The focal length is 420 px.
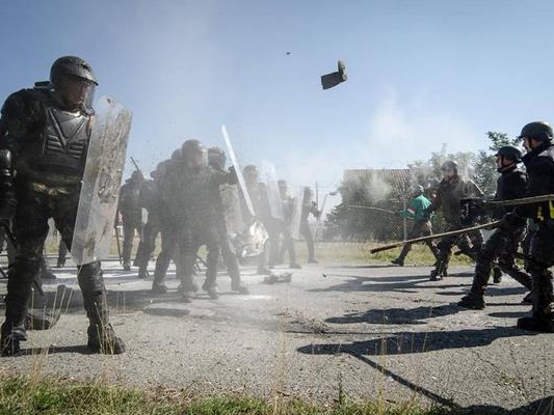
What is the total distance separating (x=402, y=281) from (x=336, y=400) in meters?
5.82

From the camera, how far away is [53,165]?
3204 millimetres

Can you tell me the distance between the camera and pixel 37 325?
3.82 metres

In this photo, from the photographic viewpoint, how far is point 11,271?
10.4ft

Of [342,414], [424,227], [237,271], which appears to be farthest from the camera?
[424,227]

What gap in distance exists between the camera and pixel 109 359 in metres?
2.90

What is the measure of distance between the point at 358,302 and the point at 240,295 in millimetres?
1657

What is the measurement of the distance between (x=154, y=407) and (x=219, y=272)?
7.57m

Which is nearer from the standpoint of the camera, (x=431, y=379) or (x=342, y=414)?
(x=342, y=414)

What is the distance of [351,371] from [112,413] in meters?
1.43

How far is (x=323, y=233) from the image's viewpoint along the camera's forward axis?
2383cm

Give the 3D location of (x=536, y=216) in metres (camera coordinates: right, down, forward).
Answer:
(2.44, 0.08, 3.88)

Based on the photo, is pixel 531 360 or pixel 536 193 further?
pixel 536 193

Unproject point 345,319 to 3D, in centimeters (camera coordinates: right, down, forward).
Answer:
(72, 118, 440)

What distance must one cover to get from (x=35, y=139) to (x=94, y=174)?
0.58 meters

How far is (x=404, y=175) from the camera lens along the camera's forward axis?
94.4 feet

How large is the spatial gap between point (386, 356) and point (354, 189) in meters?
24.2

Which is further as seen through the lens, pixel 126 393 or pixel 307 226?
pixel 307 226

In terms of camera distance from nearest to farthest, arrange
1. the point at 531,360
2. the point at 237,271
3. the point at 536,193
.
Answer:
the point at 531,360, the point at 536,193, the point at 237,271

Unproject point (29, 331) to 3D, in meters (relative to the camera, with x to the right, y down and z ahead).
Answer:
(-2.18, 1.10, 3.77)

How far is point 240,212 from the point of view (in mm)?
8593

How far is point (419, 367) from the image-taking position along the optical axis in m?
2.76

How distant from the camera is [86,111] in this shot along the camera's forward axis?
11.4 feet
